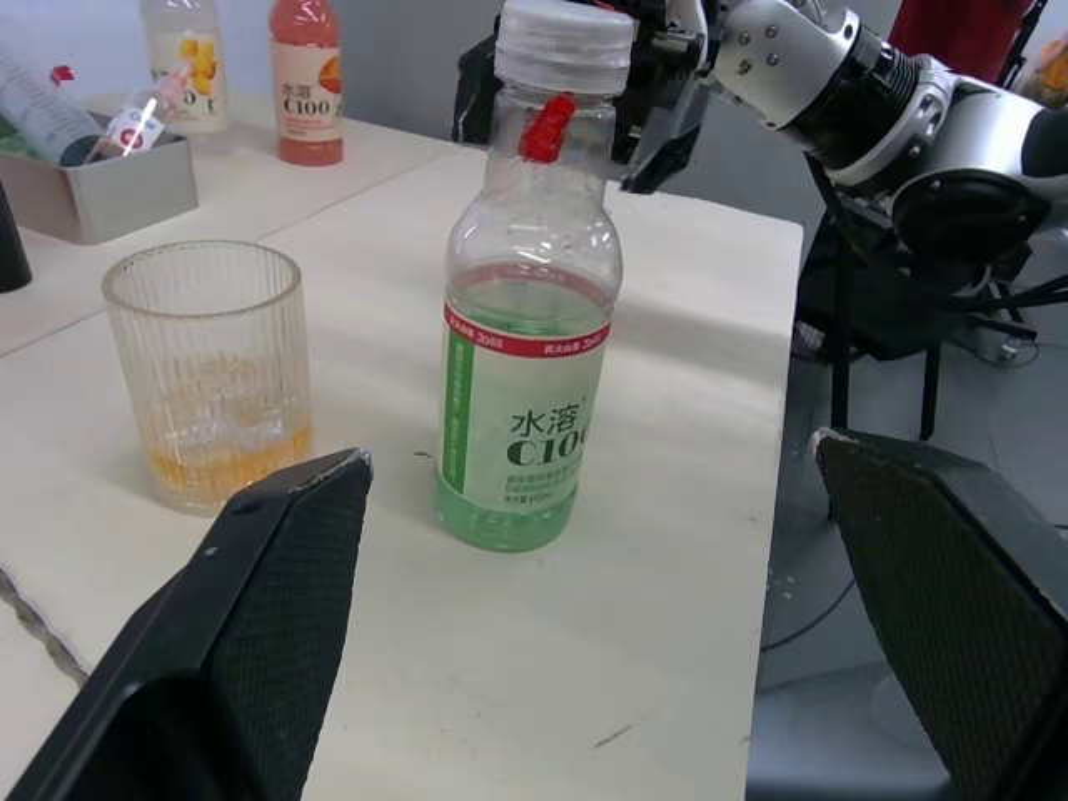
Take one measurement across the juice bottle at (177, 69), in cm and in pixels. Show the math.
True size ≈ 6.2 cm
Edges: (151, 74), (222, 63)
Apparent size = sqrt((222 - 151)^2 + (74 - 63)^2) = 72 px
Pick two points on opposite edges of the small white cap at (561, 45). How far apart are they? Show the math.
True size ≈ 3.9 cm
Edges: (497, 37), (630, 55)
Apparent size = sqrt((630 - 497)^2 + (55 - 37)^2) = 134 px
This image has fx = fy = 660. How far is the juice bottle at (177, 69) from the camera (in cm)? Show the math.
Distance = focal length * true size / apparent size = 660 * 6.2 / 72 = 56.8 cm
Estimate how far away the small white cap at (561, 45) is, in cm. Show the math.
Distance = focal length * true size / apparent size = 660 * 3.9 / 134 = 19.2 cm
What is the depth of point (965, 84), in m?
0.311
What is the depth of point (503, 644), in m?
0.237
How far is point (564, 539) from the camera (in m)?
0.283
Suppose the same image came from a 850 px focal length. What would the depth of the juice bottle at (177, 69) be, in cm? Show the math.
Distance = focal length * true size / apparent size = 850 * 6.2 / 72 = 73.2 cm
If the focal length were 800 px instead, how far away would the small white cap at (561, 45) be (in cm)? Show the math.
Distance = focal length * true size / apparent size = 800 * 3.9 / 134 = 23.3 cm
